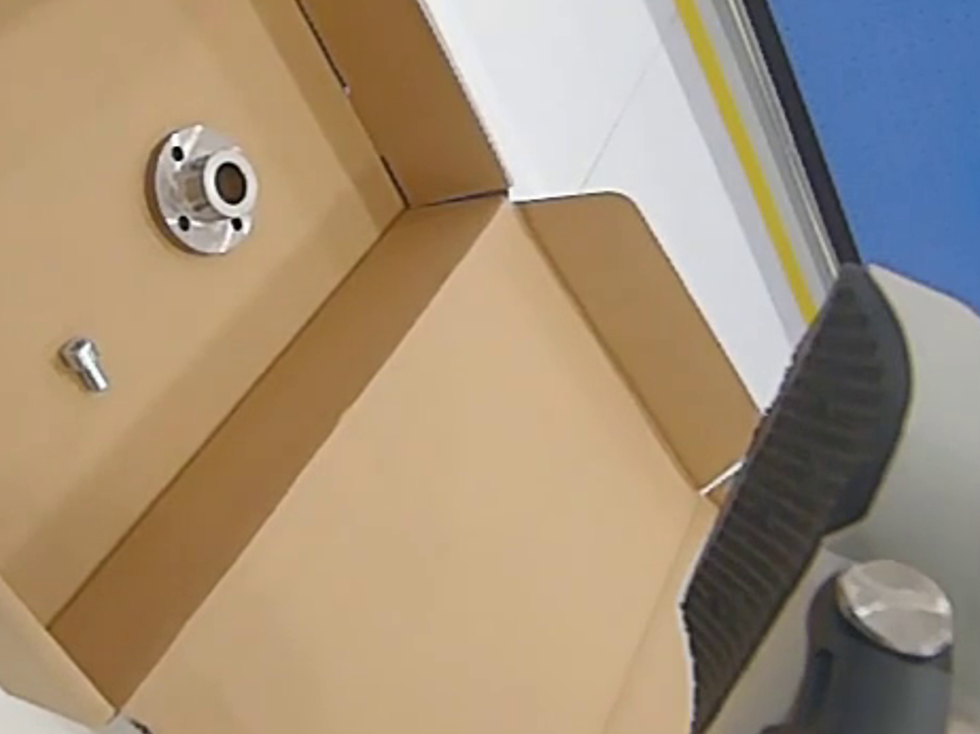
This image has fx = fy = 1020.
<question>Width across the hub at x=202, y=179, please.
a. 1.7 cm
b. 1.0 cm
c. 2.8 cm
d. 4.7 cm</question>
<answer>d</answer>
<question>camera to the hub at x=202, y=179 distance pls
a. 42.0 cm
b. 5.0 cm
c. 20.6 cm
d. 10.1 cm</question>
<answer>a</answer>
